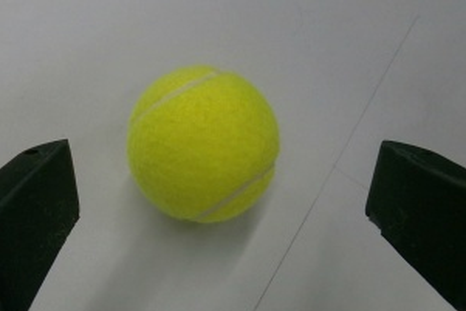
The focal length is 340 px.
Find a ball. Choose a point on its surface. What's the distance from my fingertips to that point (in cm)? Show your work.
Where the fingertips would meet: pixel (216, 171), depth ~ 10.8 cm
Ball: pixel (203, 144), depth ~ 11.7 cm
Ahead = object depth - fingertip depth = 11.7 - 10.8 = 0.9 cm
Right of the fingertips ~ -0.4 cm
Down from the fingertips ~ -1.0 cm
Straight-line distance = sqrt(ahead**2 + right**2 + down**2) = sqrt(0.9**2 + (-0.4)**2 + (-1.0)**2) = 1.4 cm
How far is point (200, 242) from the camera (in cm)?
16.3
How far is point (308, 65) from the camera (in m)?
0.232
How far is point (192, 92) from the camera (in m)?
0.121
